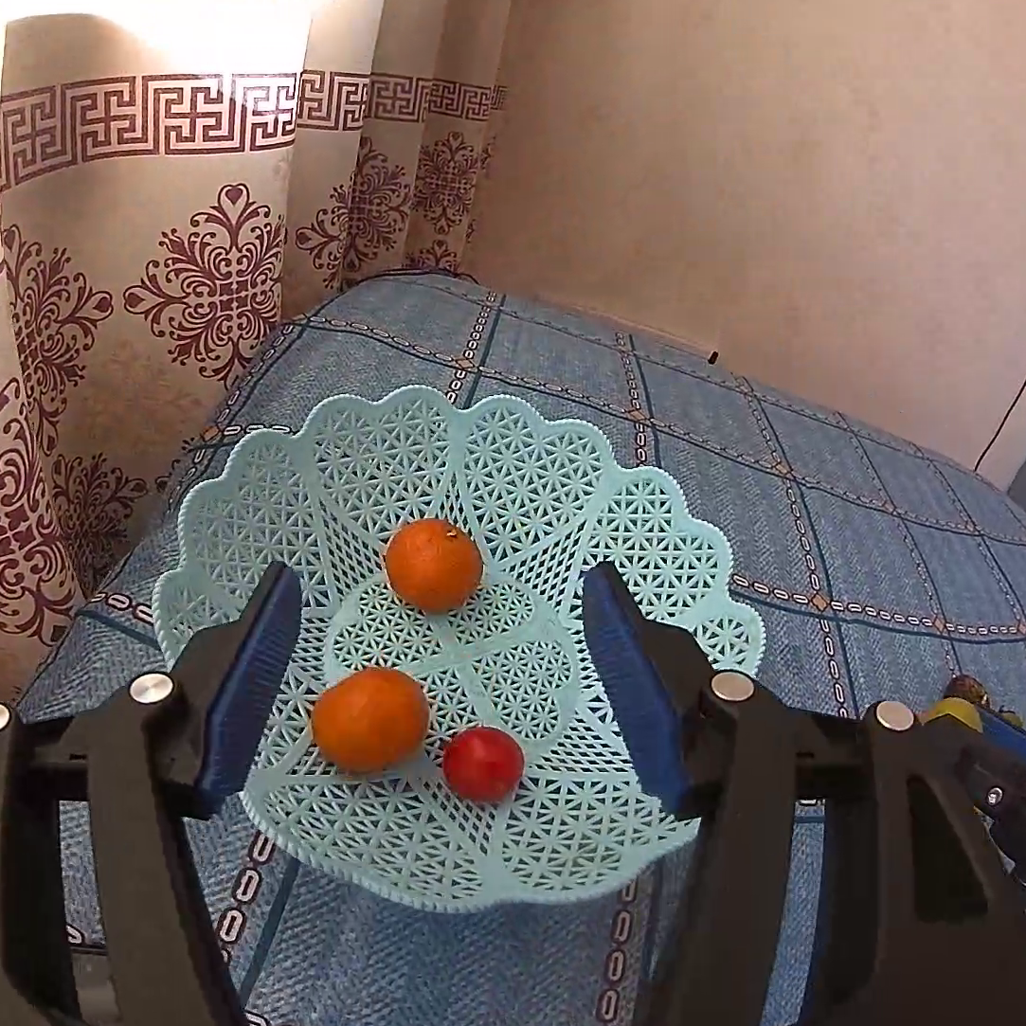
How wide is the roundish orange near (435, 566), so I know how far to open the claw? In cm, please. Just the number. 4.0
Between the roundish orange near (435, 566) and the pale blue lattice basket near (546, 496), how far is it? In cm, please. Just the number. 7.6
